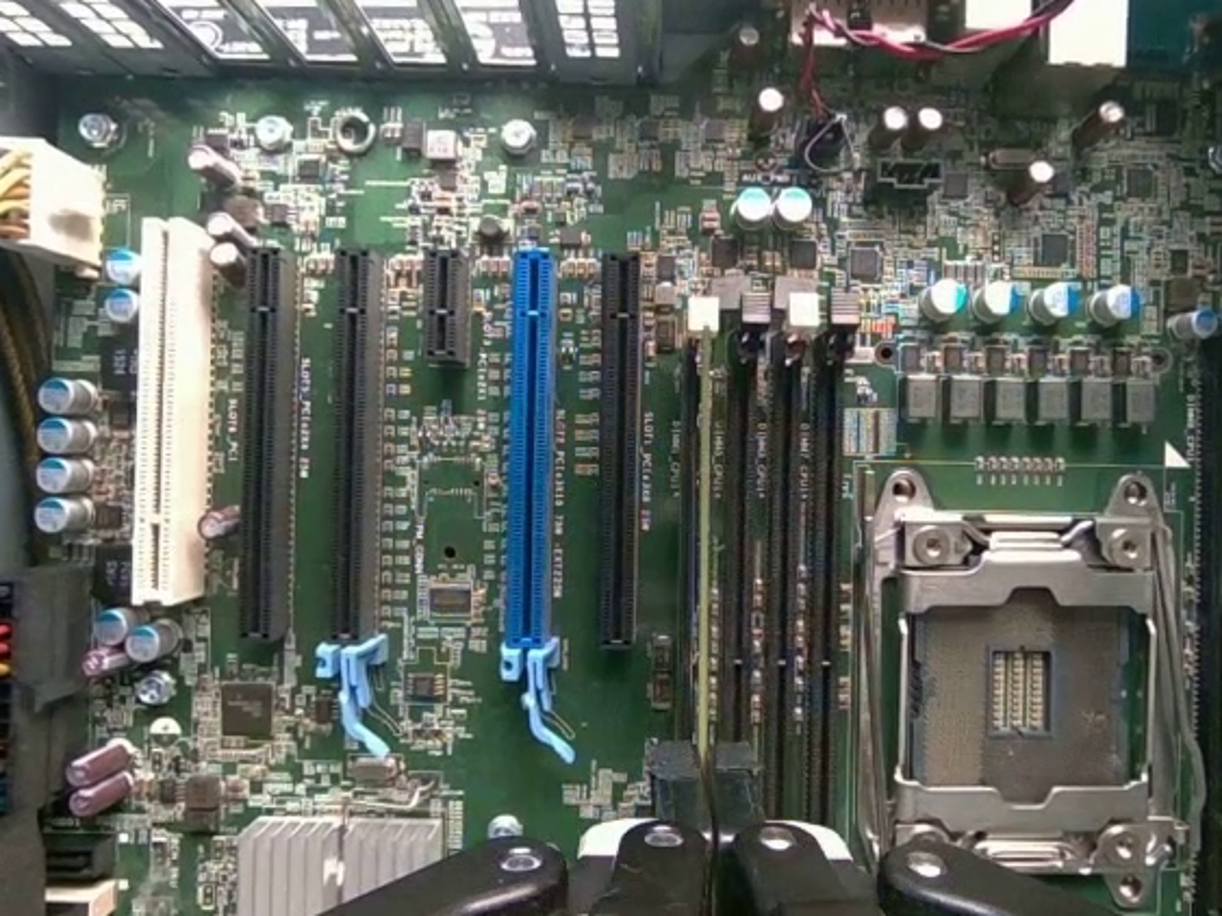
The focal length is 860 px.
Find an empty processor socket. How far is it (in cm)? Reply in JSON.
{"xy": [1019, 684], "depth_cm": 20.2}
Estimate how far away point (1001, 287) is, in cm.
19.9
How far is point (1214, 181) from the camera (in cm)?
20.8
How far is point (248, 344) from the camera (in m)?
0.20
